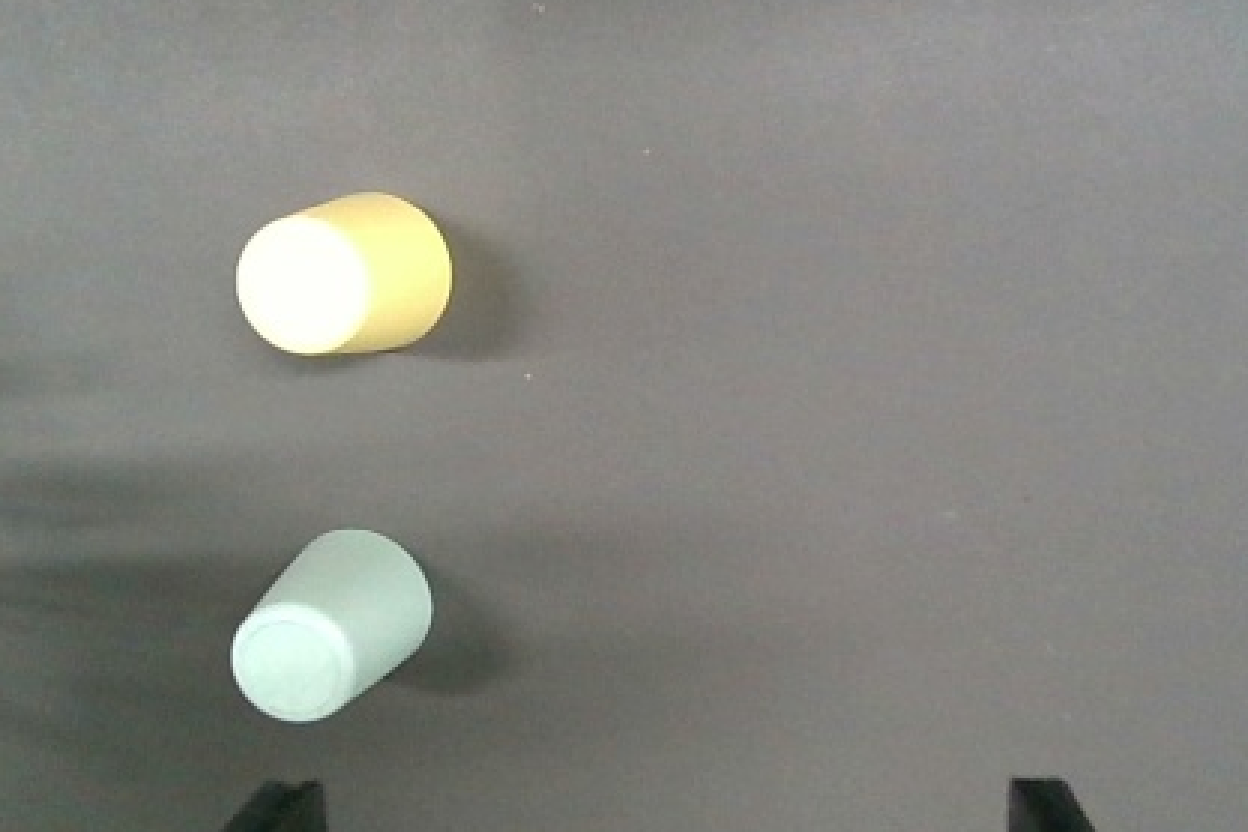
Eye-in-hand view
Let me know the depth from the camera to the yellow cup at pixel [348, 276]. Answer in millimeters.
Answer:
Approximately 473 millimeters.
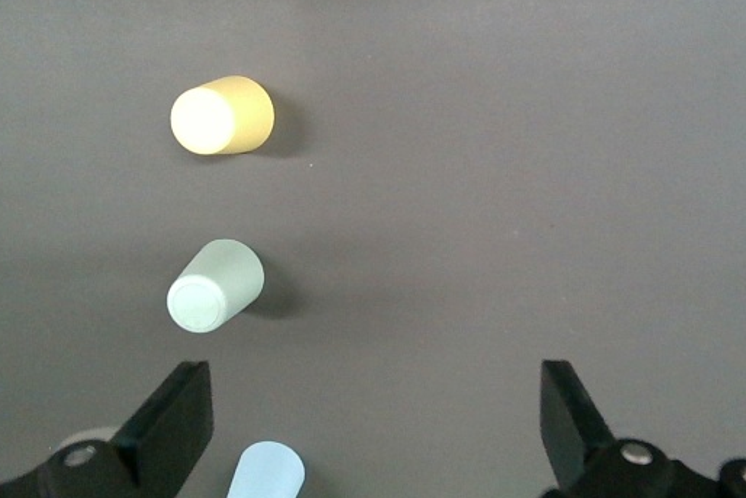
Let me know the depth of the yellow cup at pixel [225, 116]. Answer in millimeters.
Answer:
Approximately 474 millimeters.
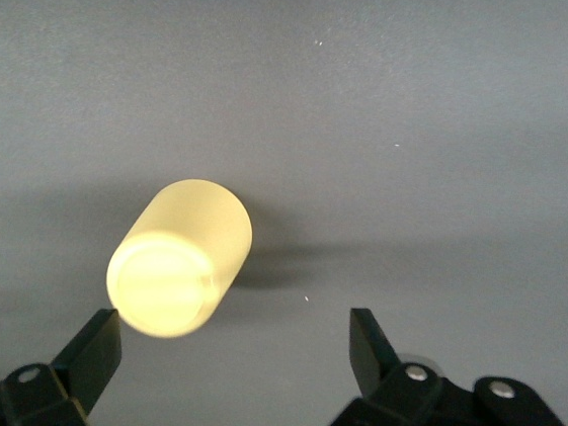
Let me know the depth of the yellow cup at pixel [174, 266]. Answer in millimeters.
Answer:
Approximately 185 millimeters.
